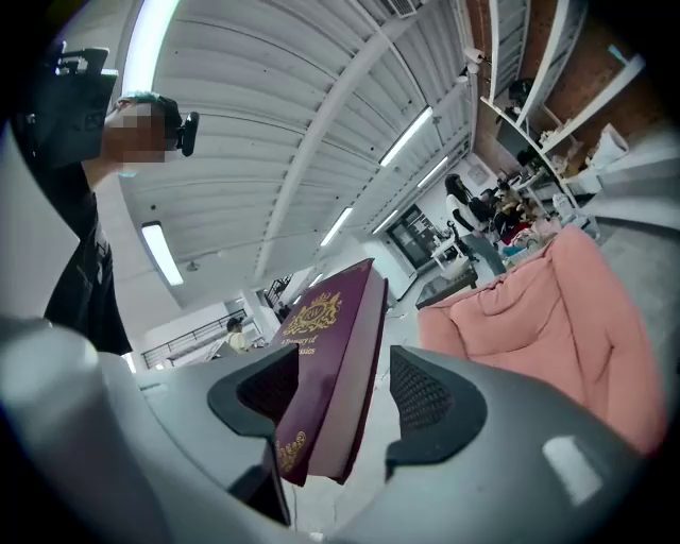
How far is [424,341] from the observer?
1.709 feet

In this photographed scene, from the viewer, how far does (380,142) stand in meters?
2.42

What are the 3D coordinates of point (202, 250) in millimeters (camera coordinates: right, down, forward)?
(-2251, -313, 2104)

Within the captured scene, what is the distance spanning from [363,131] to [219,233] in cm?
272.7

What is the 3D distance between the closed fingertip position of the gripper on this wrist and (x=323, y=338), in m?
0.04

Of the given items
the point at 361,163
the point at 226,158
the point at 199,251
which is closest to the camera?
the point at 226,158

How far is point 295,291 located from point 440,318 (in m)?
4.91

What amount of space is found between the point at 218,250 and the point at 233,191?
3.889 ft

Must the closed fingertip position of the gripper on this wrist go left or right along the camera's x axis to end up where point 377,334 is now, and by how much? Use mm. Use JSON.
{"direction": "right", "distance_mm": 42}

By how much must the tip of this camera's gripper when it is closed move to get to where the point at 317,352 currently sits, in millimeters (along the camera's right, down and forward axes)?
(-14, 18, 21)

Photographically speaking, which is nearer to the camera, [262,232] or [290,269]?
[262,232]

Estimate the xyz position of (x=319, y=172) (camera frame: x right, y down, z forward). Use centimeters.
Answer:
(-36.8, -157.0, 235.7)

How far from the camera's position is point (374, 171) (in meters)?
3.16

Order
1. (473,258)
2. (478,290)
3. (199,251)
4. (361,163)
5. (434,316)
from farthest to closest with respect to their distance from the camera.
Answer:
(473,258) > (361,163) > (199,251) > (434,316) > (478,290)

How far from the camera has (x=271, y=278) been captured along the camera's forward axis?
4.19m

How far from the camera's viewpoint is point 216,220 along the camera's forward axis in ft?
6.15

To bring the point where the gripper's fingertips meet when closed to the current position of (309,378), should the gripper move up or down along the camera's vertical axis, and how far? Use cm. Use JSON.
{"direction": "down", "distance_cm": 2.9}

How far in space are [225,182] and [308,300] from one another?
2.14 meters

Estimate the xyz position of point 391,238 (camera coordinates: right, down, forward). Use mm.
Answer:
(1672, -1051, 5243)

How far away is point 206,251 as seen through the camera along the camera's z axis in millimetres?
2185

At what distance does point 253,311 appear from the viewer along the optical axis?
134.43 inches

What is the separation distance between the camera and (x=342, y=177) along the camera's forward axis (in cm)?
280.2

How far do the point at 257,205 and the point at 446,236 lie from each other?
4.63 meters

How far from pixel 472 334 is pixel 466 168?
6432mm

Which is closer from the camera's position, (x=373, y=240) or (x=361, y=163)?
(x=361, y=163)

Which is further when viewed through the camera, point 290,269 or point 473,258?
point 290,269

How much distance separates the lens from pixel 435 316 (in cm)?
55.5
